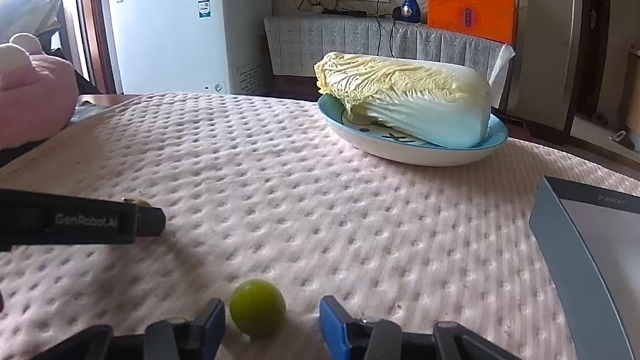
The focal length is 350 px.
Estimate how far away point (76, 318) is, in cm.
17.2
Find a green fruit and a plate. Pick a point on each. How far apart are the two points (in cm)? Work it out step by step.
Green fruit: pixel (256, 306), depth ≈ 15.1 cm
Plate: pixel (420, 153), depth ≈ 26.1 cm
Difference in the image plane ≈ 15.7 cm
Depth difference = 26.1 − 15.1 = 11.0 cm
Distance = √(difference in the image plane² + depth difference²) = √(15.7² + 11.0²) = 19.2 cm
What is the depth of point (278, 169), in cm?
29.8
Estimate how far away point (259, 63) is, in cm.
183.2
